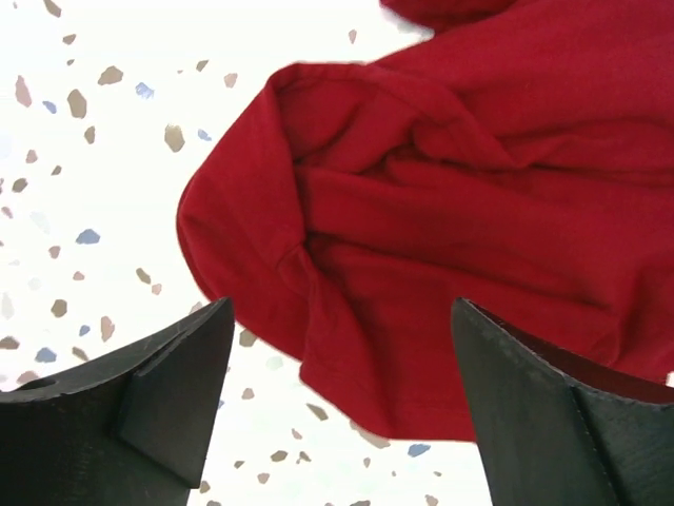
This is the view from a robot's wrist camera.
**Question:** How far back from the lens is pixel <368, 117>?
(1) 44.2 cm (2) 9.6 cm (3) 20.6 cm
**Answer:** 3

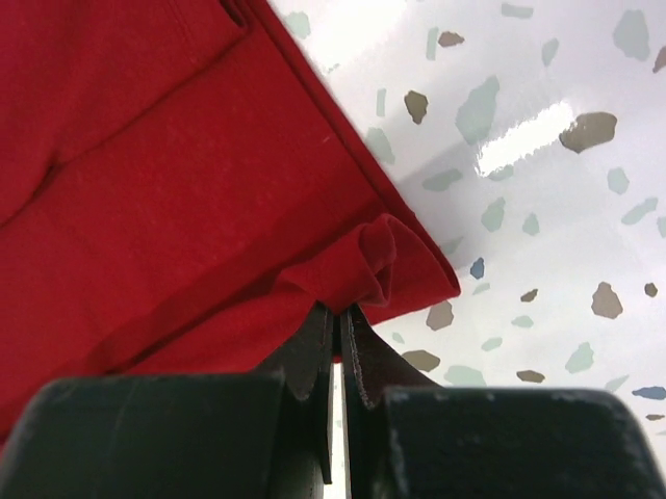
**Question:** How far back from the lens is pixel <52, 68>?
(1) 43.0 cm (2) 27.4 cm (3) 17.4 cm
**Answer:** 3

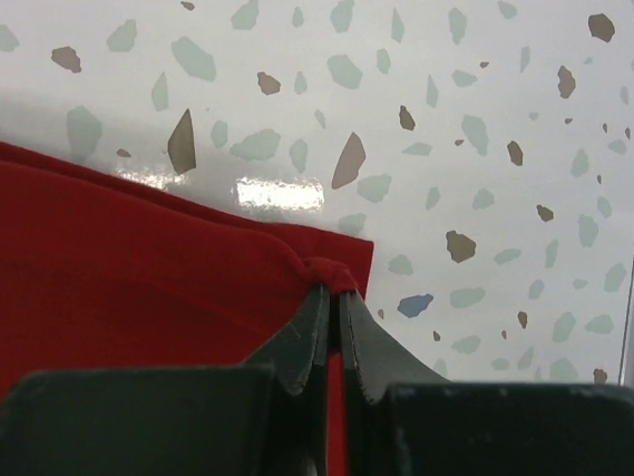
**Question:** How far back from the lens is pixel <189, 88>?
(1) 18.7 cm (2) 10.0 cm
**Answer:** 1

